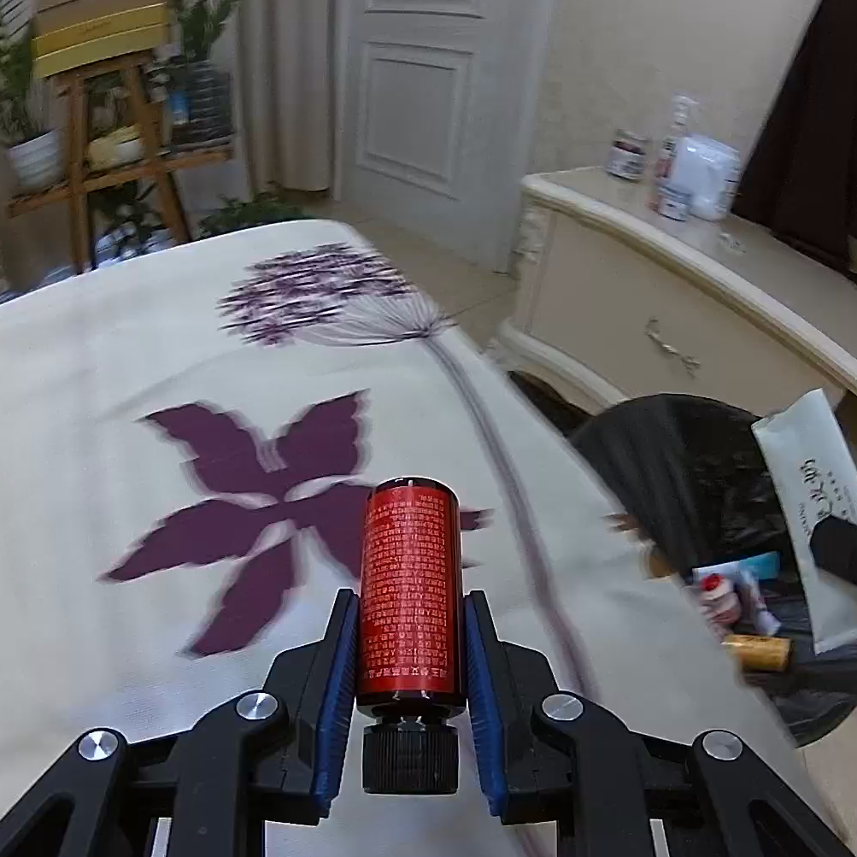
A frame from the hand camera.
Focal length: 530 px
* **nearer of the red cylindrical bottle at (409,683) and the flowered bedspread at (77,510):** The red cylindrical bottle
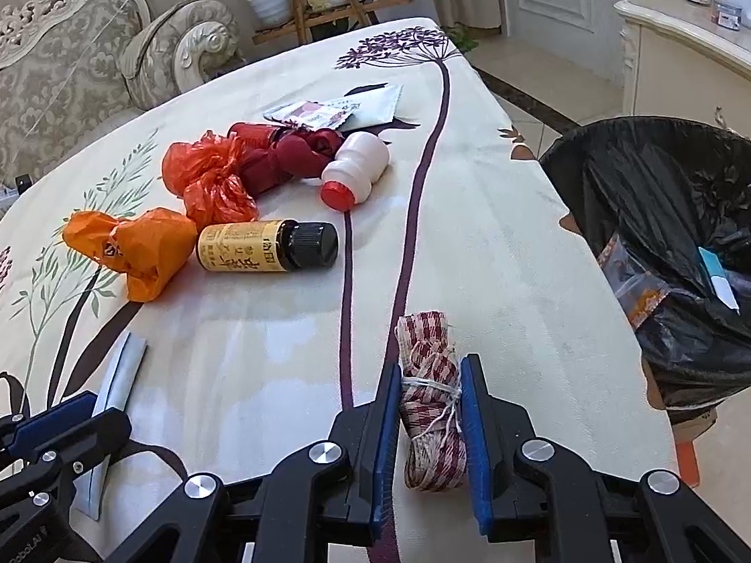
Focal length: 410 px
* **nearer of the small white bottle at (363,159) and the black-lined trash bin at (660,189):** The small white bottle
